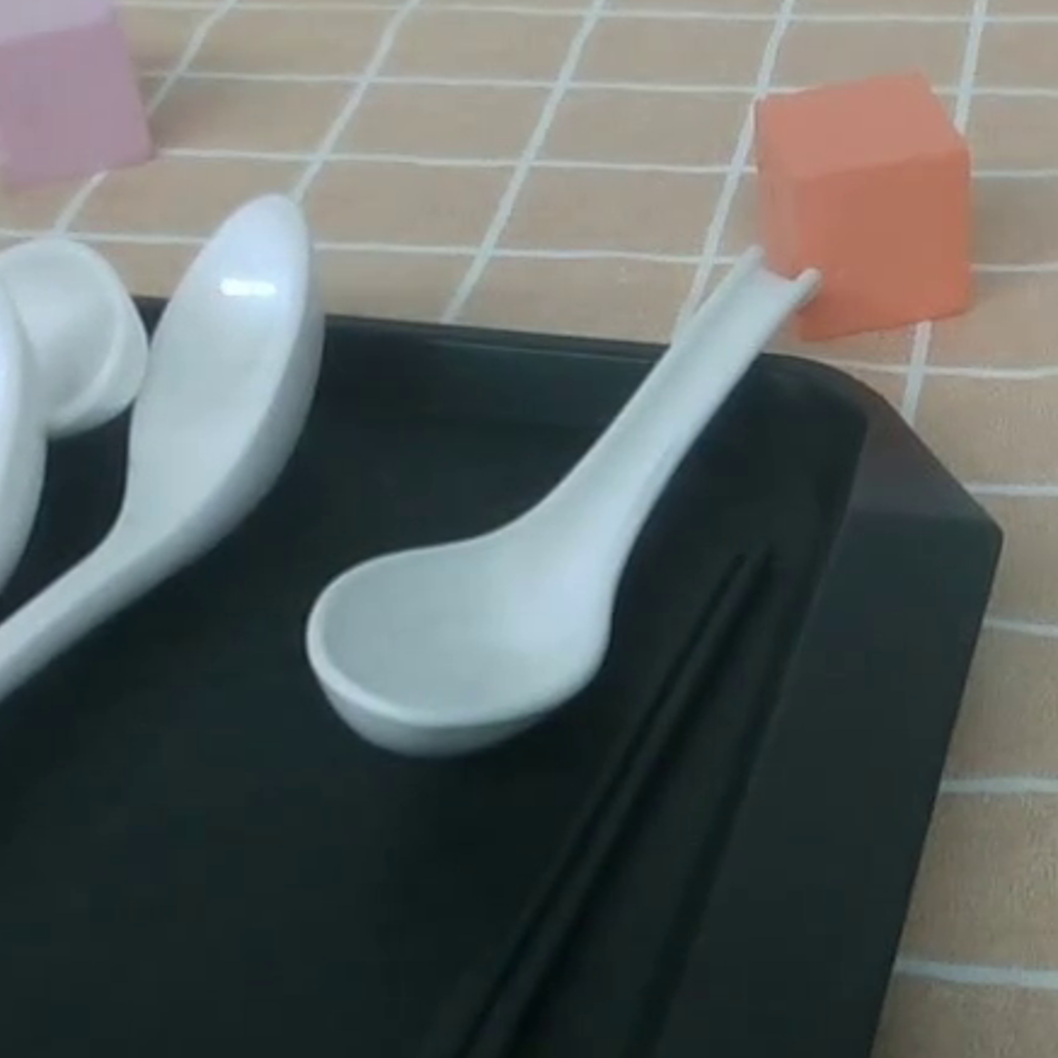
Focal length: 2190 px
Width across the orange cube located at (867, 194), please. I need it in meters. 0.042 m or so.
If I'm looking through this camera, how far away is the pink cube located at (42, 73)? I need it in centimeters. Maybe 49.2 cm.
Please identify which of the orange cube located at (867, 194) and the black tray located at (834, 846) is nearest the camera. The black tray is nearer the lens.
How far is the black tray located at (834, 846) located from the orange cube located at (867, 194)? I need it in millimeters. Around 176 mm.
